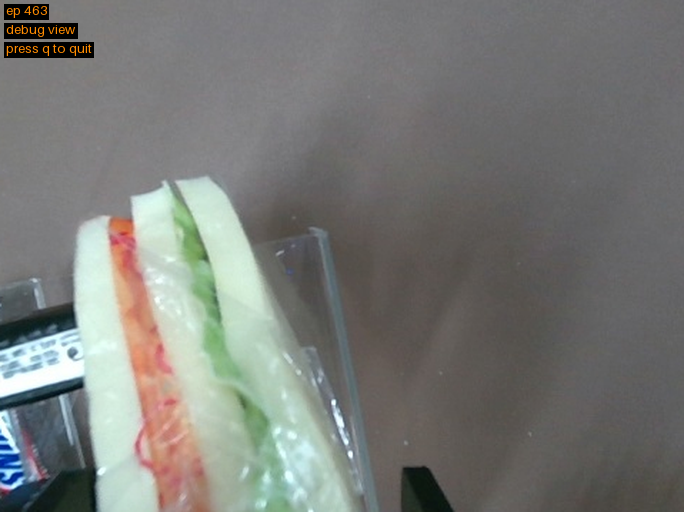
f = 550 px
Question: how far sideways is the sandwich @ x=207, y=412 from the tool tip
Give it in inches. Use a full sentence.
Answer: The arm's lateral step to align the jaws with the sandwich @ x=207, y=412 is 0.3 in to the left.

